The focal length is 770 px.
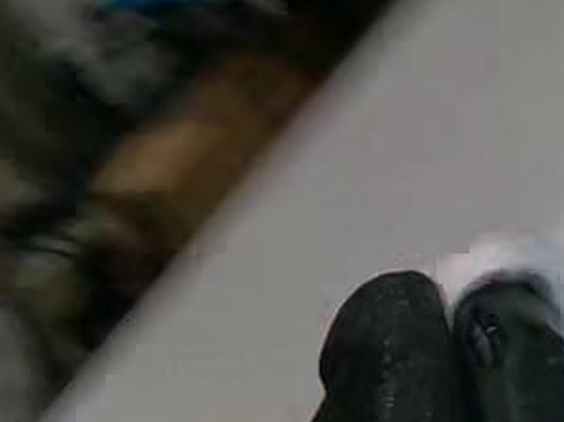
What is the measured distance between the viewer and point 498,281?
8.2 cm

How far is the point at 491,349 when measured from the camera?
2.82 inches

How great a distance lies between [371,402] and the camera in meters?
0.067

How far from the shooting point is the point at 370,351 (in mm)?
74

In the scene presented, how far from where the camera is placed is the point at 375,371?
0.070 m
